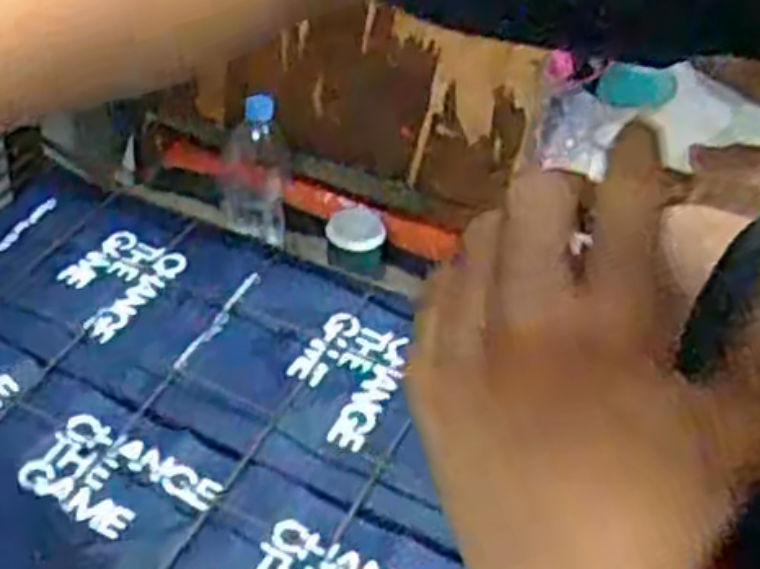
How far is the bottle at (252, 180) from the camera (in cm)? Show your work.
Opposite edges: (255, 93), (253, 236)
Real size ≈ 18.1 cm
Size in the image = √((255 − 253)² + (236 − 93)²) = 143 px
Focal length ≈ 1100 px
Depth = focal length × real size ÷ size in the image = 1100 × 18.1 ÷ 143 = 139.2 cm
